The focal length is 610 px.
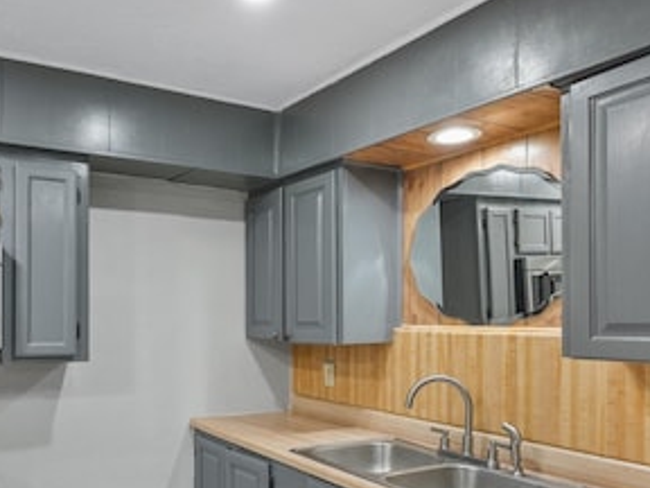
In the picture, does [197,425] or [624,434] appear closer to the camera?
[624,434]

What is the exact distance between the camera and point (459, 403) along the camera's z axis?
2498mm

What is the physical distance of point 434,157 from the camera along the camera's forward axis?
2.77 meters

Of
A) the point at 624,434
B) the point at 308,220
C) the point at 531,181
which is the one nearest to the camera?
the point at 624,434

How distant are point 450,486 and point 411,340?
0.68 meters

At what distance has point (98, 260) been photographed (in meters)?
2.83

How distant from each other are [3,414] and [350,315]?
1.61m

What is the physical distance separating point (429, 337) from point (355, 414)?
0.59 m

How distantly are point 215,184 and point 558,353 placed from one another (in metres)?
1.78

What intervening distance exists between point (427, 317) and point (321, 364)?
0.72 metres

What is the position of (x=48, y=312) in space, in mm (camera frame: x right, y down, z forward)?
(-1127, 279, 2338)

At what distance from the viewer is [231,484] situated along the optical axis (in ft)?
8.59

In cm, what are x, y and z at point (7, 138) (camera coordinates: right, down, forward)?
(-124, -41, 229)

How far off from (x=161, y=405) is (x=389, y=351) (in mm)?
1157

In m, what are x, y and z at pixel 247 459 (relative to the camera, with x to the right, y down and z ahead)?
(-0.34, 0.93, 2.52)

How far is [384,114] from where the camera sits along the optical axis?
246cm

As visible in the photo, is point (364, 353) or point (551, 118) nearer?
point (551, 118)

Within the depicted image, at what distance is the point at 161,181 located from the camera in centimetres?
304

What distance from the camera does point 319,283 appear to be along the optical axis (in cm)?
283

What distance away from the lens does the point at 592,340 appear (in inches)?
70.2

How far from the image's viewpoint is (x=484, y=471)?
86.5 inches

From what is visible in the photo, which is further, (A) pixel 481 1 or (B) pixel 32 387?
(B) pixel 32 387

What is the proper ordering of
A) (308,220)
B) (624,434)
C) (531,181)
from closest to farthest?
(624,434) < (531,181) < (308,220)
